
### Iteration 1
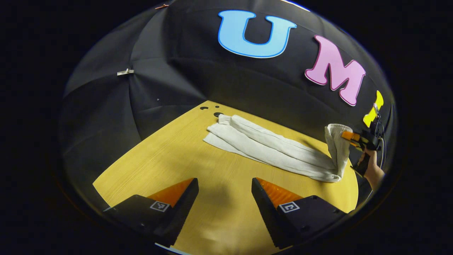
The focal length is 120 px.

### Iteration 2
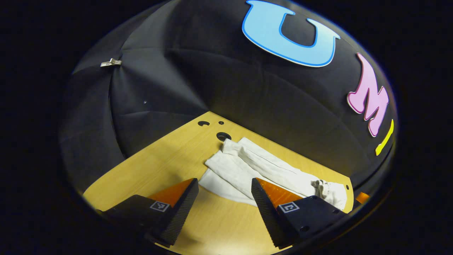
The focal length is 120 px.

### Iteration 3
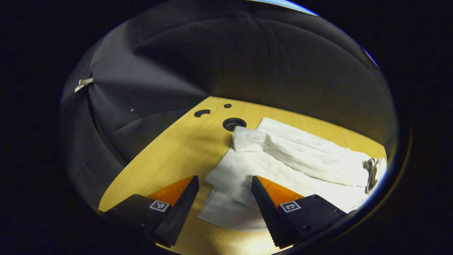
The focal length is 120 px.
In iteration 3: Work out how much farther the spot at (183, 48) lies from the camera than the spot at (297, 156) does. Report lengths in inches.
2.1 in
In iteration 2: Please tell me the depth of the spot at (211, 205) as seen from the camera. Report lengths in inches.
7.0 in
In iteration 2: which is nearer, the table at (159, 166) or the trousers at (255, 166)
the table
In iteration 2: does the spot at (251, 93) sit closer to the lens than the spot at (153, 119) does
yes
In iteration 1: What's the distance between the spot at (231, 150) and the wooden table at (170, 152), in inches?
7.9 in
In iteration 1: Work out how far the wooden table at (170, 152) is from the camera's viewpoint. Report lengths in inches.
11.9 in
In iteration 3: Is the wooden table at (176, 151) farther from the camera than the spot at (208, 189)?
yes
